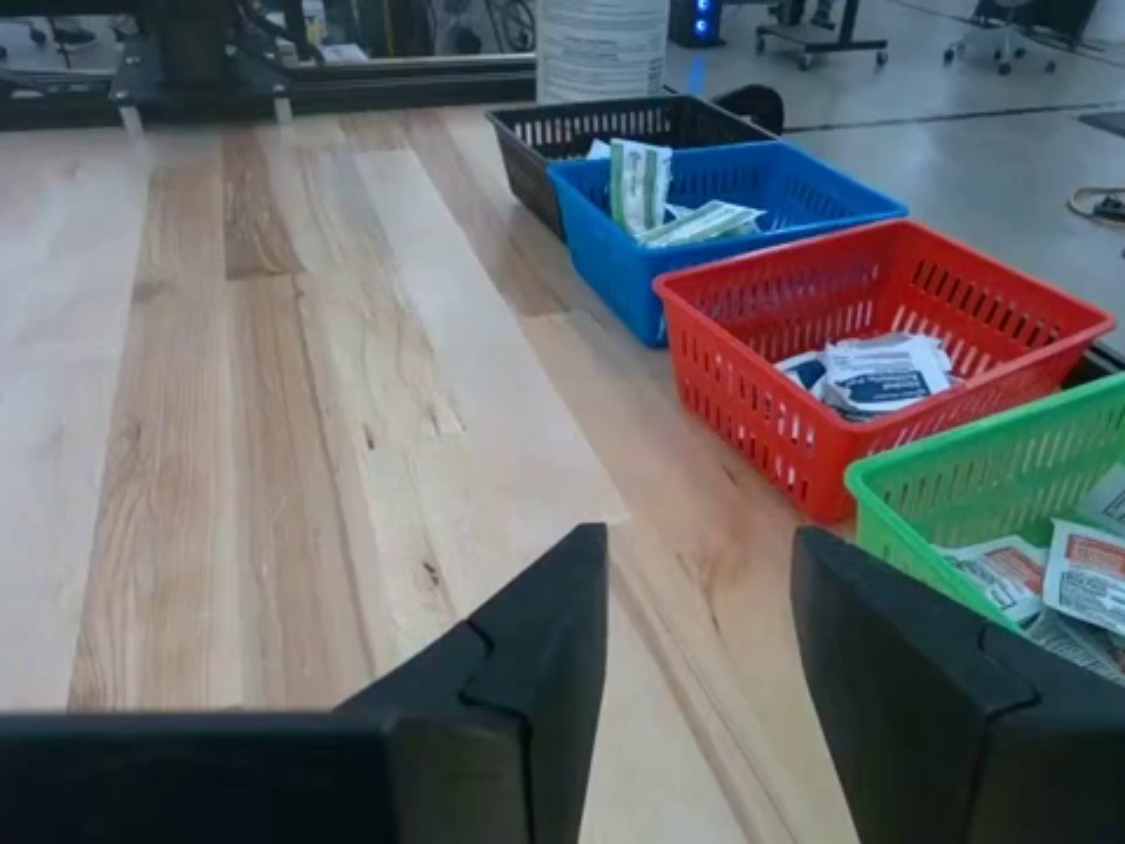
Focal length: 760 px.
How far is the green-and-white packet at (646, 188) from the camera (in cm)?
41.9
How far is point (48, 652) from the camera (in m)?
0.21
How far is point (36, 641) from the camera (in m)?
0.22
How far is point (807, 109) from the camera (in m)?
3.65
